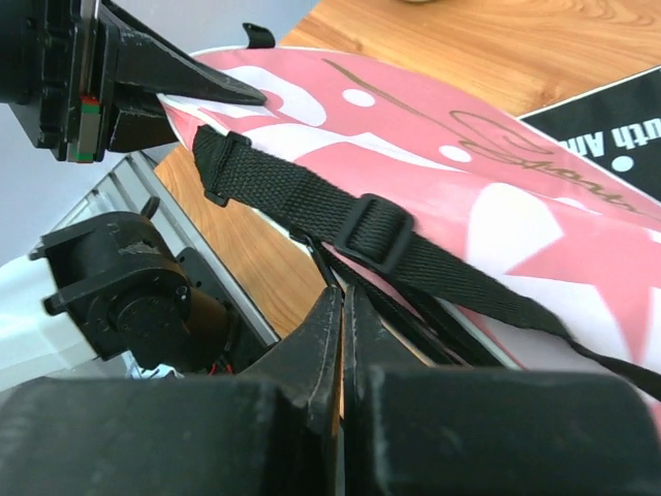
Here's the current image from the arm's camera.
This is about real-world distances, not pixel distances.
the point at (280, 213) ↔ the point at (189, 84) distance: 10.0 cm
the point at (416, 295)/the point at (304, 304) farther from lens: The point at (304, 304)
viewer distance to the point at (280, 213): 14.6 cm
